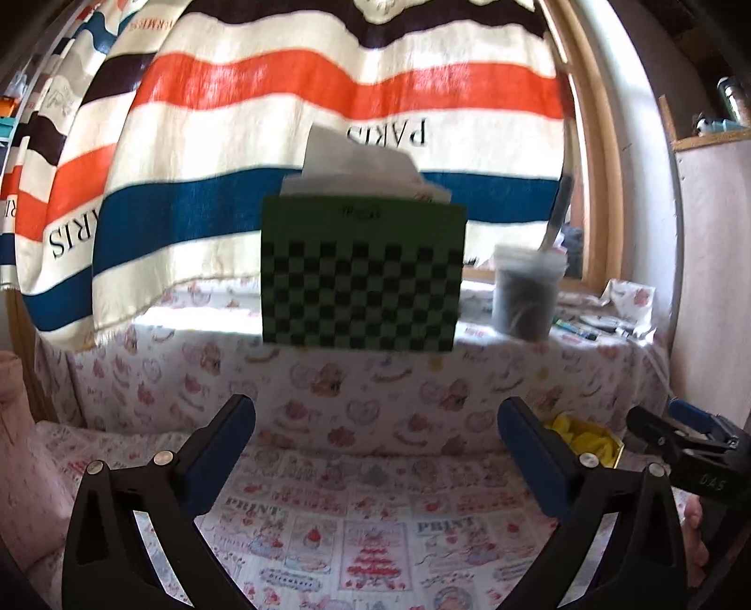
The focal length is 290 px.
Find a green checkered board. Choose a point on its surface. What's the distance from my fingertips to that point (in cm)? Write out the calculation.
Where the fingertips would meet: pixel (373, 388), depth: about 13.1 cm
Green checkered board: pixel (356, 274), depth: about 23.3 cm
Forward = object depth - fingertip depth = 23.3 - 13.1 = 10.2 cm
Right of the fingertips: about -1.4 cm
Down from the fingertips: about -6.6 cm
Distance = sqrt(forward^2 + right^2 + down^2) = sqrt(10.2^2 + (-1.4)^2 + (-6.6)^2) = 12.2 cm
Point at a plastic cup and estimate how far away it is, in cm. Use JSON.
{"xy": [528, 276], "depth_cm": 28.0}
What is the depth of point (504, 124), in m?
0.244
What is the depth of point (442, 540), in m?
0.184
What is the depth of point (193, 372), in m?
0.278
